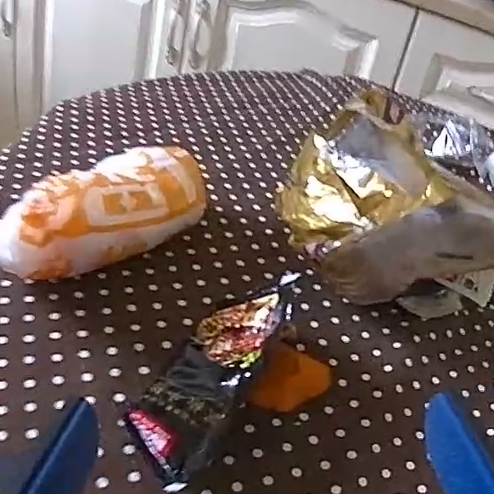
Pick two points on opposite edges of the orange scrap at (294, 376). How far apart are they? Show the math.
Physical size ≈ 2.9 cm
Opposite edges: (276, 413), (307, 352)
Size in pixels = sqrt((307 - 276)^2 + (413 - 352)^2) = 68 px
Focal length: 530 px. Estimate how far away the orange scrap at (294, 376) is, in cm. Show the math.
Depth = focal length * physical size / size in pixels = 530 * 2.9 / 68 = 22.6 cm
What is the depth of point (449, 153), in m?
0.398
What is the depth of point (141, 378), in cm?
20.5
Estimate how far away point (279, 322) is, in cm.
20.3
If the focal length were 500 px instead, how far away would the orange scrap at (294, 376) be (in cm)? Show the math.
Depth = focal length * physical size / size in pixels = 500 * 2.9 / 68 = 21.3 cm
